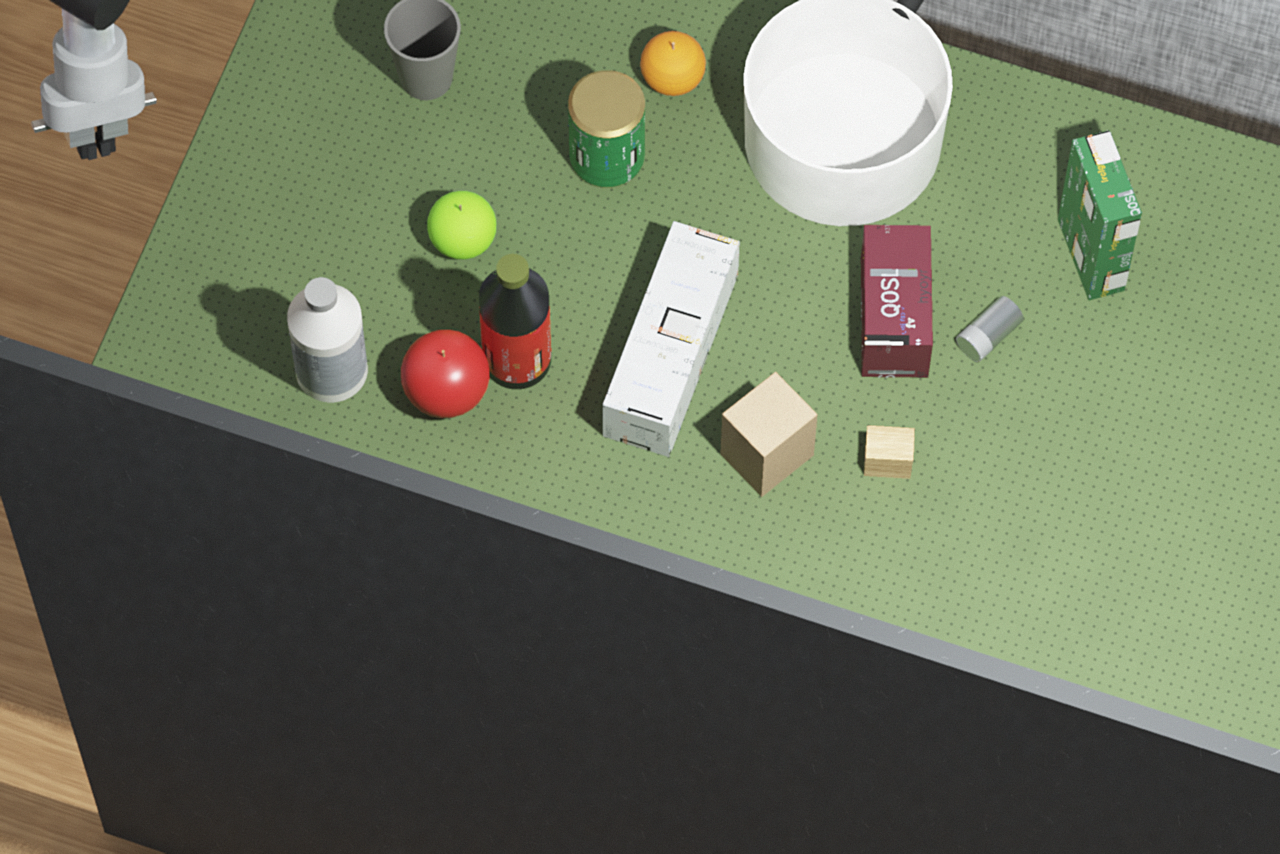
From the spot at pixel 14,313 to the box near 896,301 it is 1.43 m.
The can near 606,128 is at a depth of 4.32 m.
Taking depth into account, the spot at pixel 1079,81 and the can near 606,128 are 0.83 m apart.
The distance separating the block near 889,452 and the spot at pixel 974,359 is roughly 0.15 m.
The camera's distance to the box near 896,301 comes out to 4.28 m.
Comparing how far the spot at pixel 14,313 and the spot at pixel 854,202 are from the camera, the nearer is the spot at pixel 854,202.
